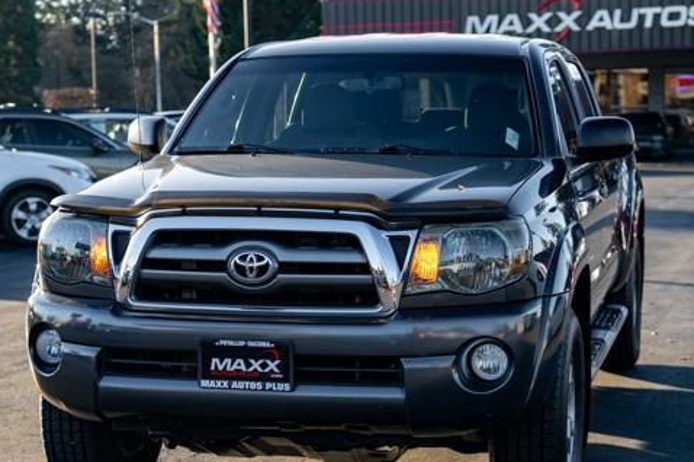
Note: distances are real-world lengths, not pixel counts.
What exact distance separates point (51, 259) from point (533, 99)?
7.68 ft

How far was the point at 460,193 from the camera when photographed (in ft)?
17.4

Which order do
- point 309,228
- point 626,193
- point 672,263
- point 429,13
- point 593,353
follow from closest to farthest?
point 309,228
point 593,353
point 626,193
point 672,263
point 429,13

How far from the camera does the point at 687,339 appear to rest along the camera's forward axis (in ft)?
33.8

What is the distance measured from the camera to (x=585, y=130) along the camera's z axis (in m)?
6.52

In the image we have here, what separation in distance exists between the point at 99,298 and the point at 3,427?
249 centimetres

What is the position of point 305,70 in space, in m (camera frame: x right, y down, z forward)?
(-0.20, -0.76, 6.98)

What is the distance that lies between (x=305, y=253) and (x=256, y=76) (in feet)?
6.97

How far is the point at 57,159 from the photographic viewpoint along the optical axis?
17.8 m

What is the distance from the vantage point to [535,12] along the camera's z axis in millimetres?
44414

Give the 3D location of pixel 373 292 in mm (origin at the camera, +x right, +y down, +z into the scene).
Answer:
(93, 213, 5096)

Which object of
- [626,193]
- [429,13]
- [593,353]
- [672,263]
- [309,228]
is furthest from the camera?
[429,13]

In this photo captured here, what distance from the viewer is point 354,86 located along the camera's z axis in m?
6.78

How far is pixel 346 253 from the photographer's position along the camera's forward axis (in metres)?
5.10

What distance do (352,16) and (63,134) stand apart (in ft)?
85.9

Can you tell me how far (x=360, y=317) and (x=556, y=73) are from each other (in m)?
2.75

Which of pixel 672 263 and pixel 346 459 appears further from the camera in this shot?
pixel 672 263

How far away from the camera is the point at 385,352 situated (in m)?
5.01

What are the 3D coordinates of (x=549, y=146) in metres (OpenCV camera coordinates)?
(0.88, -0.37, 6.43)

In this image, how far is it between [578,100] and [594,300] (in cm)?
152

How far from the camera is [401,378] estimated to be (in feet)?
16.5

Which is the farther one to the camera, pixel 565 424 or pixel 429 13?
pixel 429 13
